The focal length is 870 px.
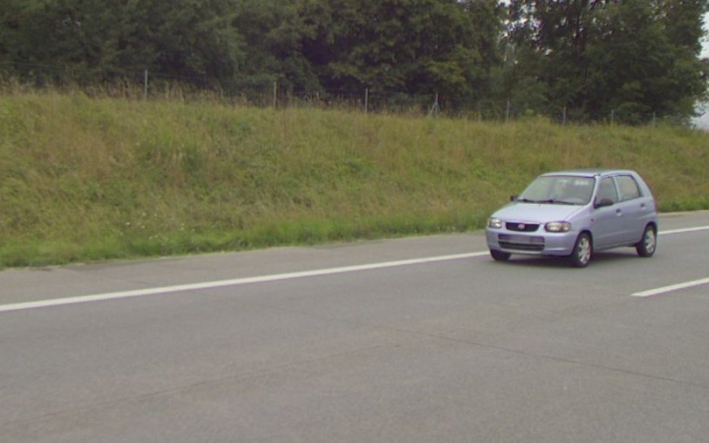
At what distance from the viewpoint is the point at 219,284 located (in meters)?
10.8

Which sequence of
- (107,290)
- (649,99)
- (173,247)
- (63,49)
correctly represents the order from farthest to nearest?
(649,99) → (63,49) → (173,247) → (107,290)

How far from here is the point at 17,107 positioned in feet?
65.7

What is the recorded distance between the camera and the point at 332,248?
1552 centimetres

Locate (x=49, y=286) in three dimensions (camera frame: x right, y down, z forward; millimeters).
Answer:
(-3641, 770, 10100)

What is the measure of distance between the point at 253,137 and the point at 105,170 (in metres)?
6.10

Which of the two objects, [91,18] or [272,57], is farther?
[272,57]

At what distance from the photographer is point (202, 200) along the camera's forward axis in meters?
20.0

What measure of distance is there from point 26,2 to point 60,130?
1111 centimetres

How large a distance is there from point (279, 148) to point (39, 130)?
7.25 meters

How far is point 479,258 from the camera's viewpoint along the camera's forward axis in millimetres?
14254

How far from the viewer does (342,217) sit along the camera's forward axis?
18.8m

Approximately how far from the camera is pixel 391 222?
1979 centimetres

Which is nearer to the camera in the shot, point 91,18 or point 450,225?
point 450,225

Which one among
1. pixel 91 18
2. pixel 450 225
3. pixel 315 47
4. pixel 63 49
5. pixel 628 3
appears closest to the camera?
pixel 450 225

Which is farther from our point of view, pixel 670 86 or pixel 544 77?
pixel 544 77

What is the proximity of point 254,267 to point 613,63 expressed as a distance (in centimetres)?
5272

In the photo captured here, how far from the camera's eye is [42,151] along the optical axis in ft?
62.5

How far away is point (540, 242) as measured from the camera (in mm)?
13832

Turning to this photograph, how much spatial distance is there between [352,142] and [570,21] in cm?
4200

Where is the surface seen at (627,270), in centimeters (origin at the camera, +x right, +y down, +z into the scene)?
(380, 63, 1303)

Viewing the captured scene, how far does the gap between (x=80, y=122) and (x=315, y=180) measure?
667 centimetres

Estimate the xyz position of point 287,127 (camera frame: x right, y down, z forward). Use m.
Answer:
(-2.06, -2.74, 26.28)
